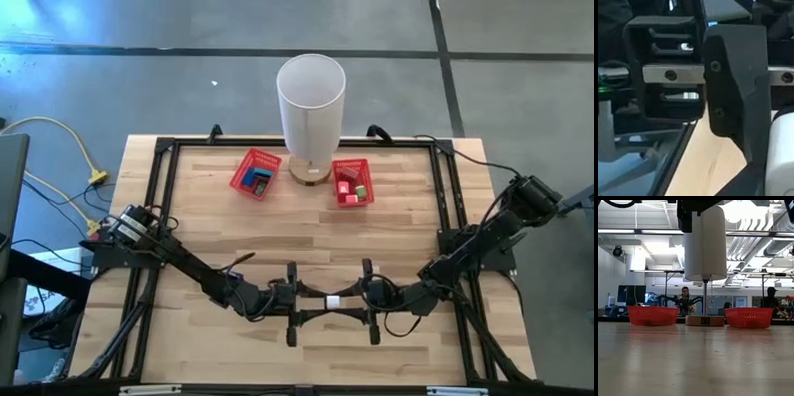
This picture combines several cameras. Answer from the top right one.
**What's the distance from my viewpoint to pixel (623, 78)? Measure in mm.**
739 millimeters.

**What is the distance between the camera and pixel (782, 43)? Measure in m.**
0.174 meters.

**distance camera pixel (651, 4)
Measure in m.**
1.197 meters.

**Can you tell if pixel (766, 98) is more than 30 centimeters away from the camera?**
No.

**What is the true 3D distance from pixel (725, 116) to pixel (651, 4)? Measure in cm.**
107.3 centimeters.

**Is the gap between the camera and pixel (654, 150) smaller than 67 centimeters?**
No.

